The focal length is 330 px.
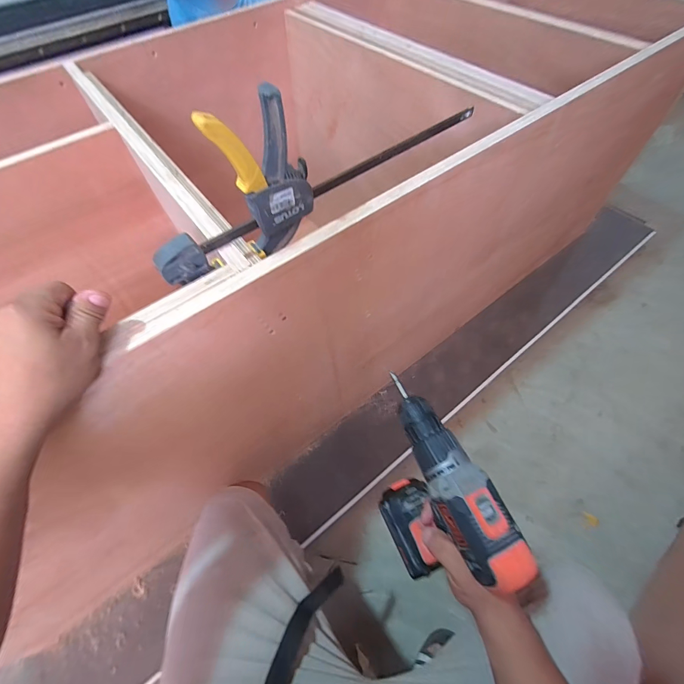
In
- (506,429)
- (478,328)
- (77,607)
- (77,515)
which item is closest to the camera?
(77,515)

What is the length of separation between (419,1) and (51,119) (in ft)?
3.04

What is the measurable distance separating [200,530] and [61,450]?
0.31 meters

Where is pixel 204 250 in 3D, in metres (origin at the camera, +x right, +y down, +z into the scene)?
(-0.146, -0.097, 0.355)

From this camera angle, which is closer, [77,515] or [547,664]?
[547,664]

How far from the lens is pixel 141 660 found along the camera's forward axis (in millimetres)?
649

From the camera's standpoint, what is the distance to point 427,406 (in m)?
0.37

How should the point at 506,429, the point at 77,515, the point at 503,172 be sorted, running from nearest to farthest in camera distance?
the point at 77,515
the point at 503,172
the point at 506,429

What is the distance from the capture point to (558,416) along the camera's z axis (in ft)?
2.88

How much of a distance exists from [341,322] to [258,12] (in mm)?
815

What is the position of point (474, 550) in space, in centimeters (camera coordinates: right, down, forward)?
(11.7, 18.5, 29.7)

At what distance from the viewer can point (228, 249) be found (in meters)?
0.37

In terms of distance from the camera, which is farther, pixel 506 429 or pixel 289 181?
pixel 506 429

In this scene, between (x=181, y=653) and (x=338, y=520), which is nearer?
(x=181, y=653)

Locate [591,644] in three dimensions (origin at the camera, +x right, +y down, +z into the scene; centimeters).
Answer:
(27.5, 33.3, 36.8)

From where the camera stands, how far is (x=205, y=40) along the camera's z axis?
76.5 centimetres

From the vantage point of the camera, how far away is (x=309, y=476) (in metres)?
0.81

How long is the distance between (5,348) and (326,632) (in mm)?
501

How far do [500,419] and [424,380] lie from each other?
0.735 feet

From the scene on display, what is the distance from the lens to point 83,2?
3.193 ft

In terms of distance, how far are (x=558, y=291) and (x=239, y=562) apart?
111.1 centimetres

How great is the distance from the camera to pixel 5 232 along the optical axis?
0.53 m

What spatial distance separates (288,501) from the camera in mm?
788
